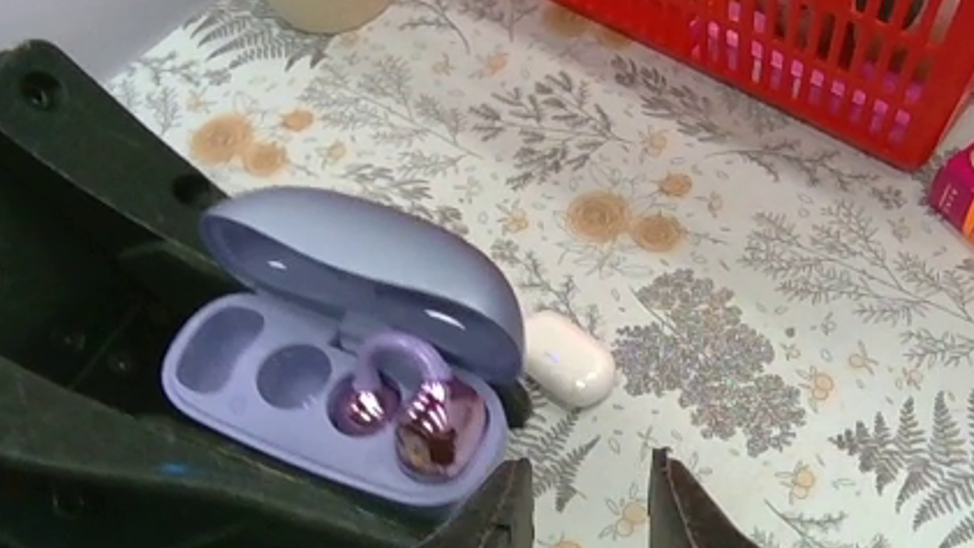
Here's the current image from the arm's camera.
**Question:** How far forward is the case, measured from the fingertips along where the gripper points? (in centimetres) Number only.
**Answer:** 2.6

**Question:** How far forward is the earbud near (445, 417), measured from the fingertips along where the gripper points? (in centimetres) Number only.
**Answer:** 0.8

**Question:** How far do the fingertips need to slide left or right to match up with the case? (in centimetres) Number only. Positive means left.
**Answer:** 4.1

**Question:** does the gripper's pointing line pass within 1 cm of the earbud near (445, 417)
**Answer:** no

